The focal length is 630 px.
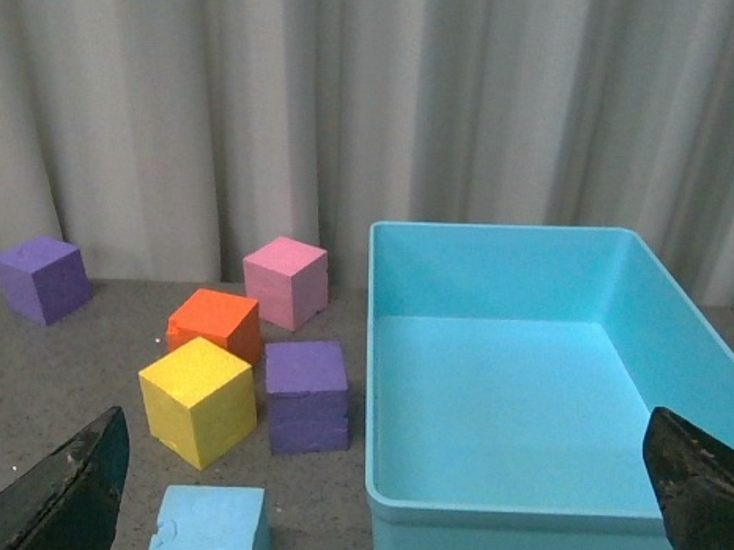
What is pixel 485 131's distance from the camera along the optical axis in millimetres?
668

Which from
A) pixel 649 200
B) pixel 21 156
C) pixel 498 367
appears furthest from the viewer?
pixel 649 200

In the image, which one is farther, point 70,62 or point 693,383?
point 70,62

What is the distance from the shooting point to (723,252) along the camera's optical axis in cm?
68.0

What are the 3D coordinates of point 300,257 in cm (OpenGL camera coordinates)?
(-6.6, 1.7, -61.3)

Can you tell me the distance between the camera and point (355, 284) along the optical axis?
2.403ft

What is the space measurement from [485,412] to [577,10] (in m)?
0.355

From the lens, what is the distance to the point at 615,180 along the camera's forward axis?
693 millimetres

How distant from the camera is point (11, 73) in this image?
1.868 feet

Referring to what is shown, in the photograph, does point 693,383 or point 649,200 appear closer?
point 693,383

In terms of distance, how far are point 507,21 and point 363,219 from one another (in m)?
0.244

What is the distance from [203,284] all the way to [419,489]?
35.2cm

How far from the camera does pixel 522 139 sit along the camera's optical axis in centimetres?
63.9

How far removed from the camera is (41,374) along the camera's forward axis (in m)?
0.534

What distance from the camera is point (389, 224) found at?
58.9 centimetres

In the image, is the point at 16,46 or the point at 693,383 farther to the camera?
the point at 16,46

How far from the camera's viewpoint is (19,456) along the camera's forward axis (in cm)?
45.1

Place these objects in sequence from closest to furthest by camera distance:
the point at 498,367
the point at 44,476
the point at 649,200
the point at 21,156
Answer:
1. the point at 44,476
2. the point at 498,367
3. the point at 21,156
4. the point at 649,200

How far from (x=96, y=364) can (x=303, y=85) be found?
321mm

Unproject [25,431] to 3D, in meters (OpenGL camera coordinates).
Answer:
(-0.269, -0.123, -0.474)

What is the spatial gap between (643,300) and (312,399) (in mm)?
302

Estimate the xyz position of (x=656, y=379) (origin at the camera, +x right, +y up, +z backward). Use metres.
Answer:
(0.230, -0.083, -0.515)

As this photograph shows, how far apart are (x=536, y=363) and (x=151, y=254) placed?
41.5cm
